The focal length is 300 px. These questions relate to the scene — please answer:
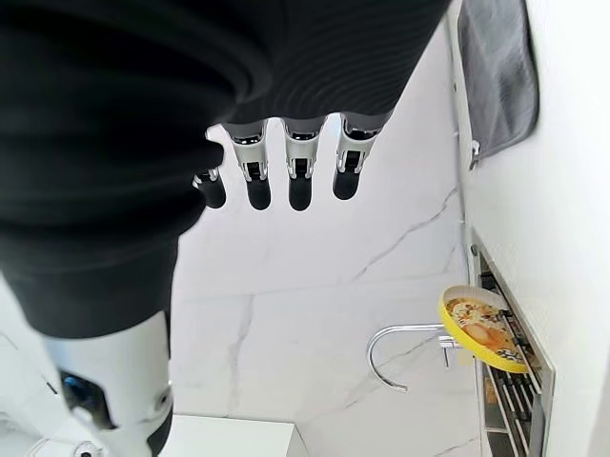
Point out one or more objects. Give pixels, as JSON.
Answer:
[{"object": "yellow plate", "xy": [479, 328]}]

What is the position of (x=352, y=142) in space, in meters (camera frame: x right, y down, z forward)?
(0.030, -0.050, 0.147)

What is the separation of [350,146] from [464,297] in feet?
1.431

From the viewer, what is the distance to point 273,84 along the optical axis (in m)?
0.076

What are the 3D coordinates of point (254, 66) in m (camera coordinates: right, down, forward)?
(-0.008, -0.039, 0.065)

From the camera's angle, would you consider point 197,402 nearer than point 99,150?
No

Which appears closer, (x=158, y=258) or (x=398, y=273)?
(x=158, y=258)

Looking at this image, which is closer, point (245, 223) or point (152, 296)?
point (152, 296)

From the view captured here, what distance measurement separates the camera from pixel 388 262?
28.02 inches

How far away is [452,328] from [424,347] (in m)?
0.354

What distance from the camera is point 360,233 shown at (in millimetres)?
707

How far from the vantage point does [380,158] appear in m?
0.649

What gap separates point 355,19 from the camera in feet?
0.219

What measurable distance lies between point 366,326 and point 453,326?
1.149 ft

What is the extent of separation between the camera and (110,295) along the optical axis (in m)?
0.056

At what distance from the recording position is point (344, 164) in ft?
0.540

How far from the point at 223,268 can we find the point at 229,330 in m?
0.200

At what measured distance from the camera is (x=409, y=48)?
80mm
